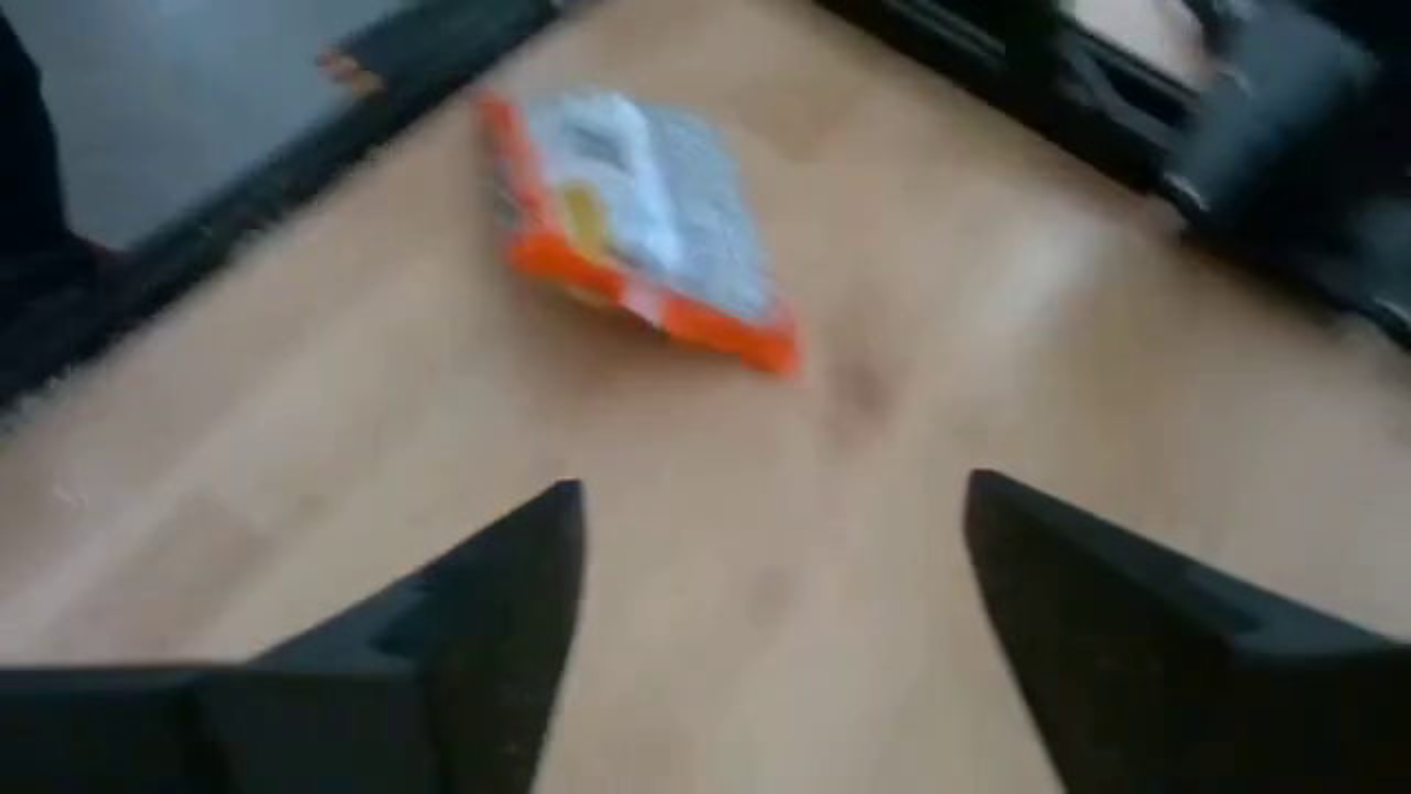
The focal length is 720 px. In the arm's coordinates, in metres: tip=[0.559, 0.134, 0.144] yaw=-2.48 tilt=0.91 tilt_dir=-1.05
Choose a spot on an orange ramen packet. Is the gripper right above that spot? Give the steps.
Orange ramen packet: pixel (629, 223)
Going straight down, the gripper lands at: (665, 677)
Offset right in the image ≈ -0.023 m
Offset up in the image ≈ 0.146 m
Image right, in the arm's axes = (cos(yaw), sin(yaw)) = (cos(-2.48), sin(-2.48)) = (-0.789, -0.614)
Image up, in the arm's axes = (-sin(yaw), cos(yaw)) = (0.614, -0.789)
Move = offset right × image right + offset up × image up = -0.023 × (-0.789, -0.614) + 0.146 × (0.614, -0.789) = (0.108, -0.101) m
New position = tip + move = (0.559, 0.134) + (0.108, -0.101) = (0.667, 0.033) m
Length of the move = √(0.108² + (-0.101)²) = 0.148 m
Lined up (within 0.02 m)? 0.148 ≥ 0.02, so no
